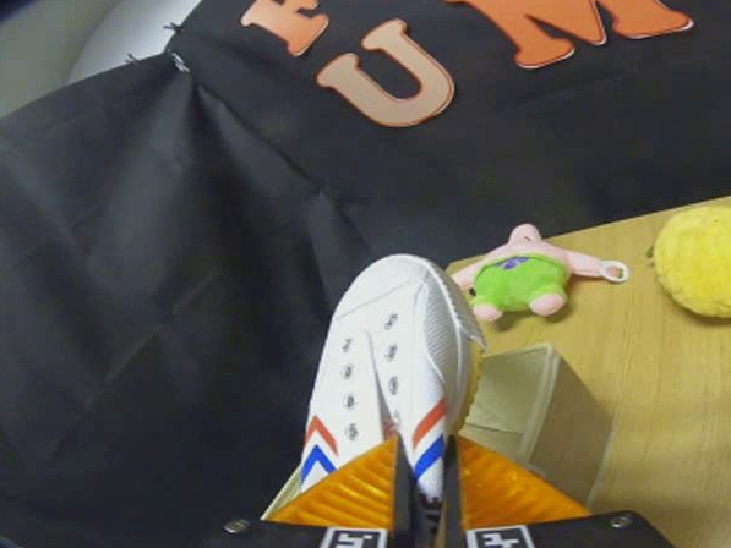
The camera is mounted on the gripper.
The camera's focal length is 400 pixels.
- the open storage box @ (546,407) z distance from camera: 189 millimetres.
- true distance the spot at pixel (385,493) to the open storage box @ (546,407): 135 millimetres.
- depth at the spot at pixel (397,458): 111 millimetres.
